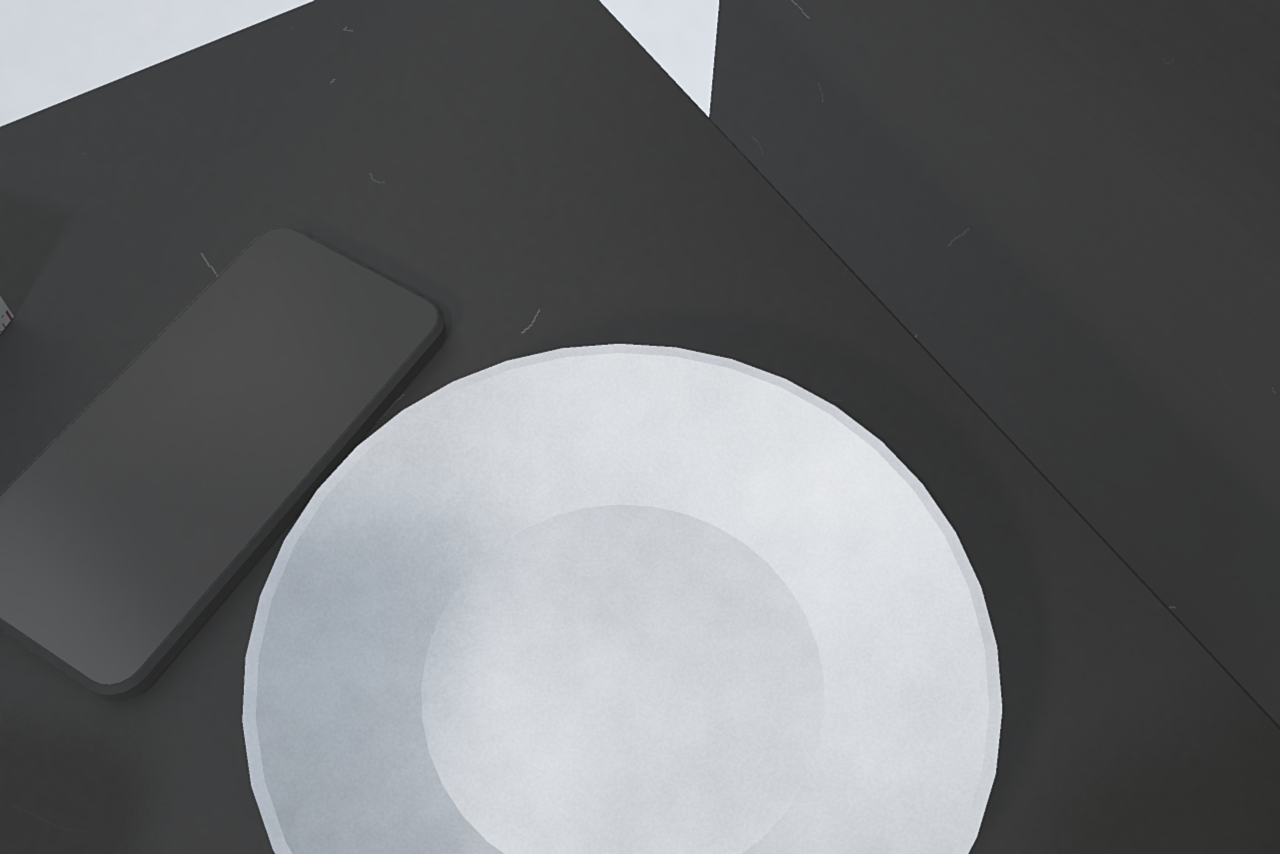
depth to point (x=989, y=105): 475 mm.
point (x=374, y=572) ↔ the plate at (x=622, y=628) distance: 65 mm.
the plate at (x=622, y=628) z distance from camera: 332 mm.
